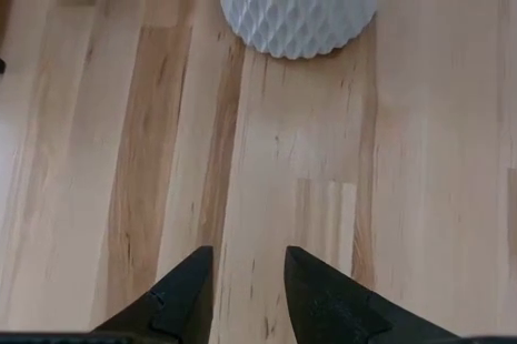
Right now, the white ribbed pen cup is 0.178 m from the gripper tips.
